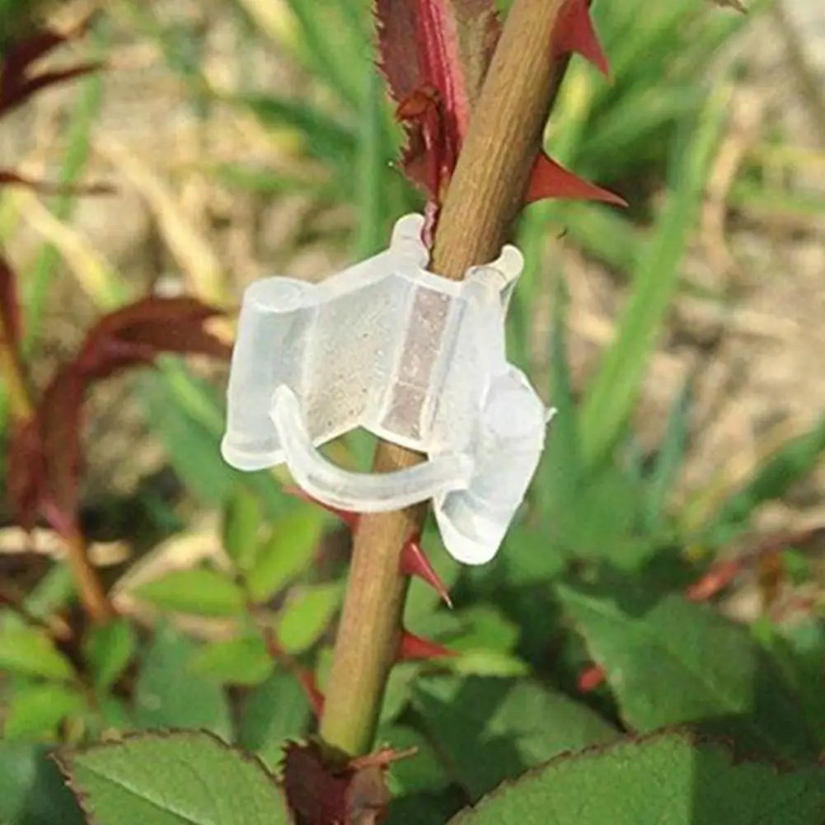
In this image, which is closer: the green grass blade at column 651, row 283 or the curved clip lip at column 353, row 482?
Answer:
the curved clip lip
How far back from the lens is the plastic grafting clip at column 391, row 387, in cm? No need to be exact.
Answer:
19 cm
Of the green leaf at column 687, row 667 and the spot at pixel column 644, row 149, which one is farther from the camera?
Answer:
the spot at pixel column 644, row 149
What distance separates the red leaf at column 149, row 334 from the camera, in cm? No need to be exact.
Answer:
27 cm
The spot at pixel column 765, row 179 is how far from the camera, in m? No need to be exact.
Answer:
0.47 m
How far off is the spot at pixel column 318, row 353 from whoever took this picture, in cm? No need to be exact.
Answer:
19 cm
